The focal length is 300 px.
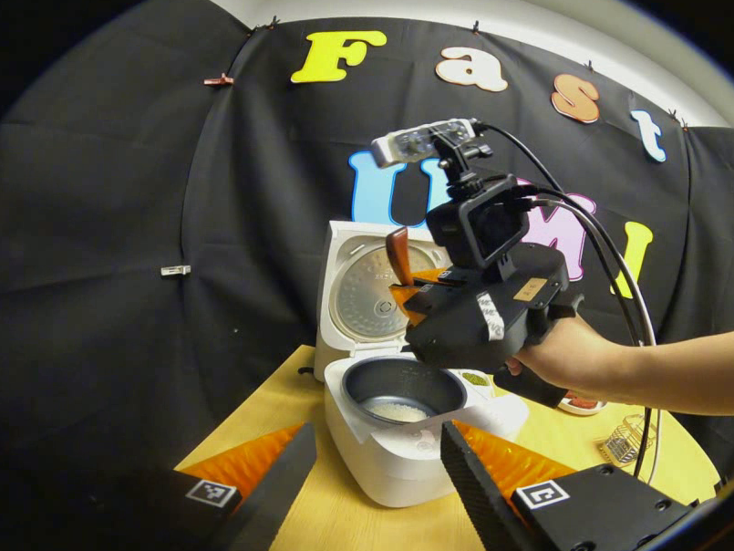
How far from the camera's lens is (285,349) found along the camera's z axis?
0.902 m

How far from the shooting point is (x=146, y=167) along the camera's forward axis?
57.7 centimetres

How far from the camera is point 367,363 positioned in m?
0.496

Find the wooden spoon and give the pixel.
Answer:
(398, 256)

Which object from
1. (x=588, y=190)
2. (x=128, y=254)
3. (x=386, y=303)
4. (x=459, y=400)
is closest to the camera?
(x=459, y=400)

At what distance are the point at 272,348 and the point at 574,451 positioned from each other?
3.022 feet

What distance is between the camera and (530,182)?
724 mm

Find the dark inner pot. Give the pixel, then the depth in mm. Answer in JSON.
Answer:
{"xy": [404, 395], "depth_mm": 529}

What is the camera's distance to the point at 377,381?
51.4 centimetres

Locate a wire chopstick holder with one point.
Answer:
(622, 441)

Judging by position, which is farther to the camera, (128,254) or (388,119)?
(388,119)

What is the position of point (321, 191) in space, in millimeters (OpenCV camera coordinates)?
(-132, -278, 804)

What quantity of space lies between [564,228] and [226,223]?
103.5 cm

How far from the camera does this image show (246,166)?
0.796m

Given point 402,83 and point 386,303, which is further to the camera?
point 402,83

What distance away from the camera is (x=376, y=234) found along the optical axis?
1.415 feet

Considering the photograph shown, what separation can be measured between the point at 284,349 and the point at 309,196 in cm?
55.5

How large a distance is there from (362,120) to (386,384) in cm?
79.7

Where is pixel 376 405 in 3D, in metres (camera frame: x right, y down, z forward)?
(0.016, 0.280, 0.504)

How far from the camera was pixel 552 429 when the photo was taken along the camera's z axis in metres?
0.470
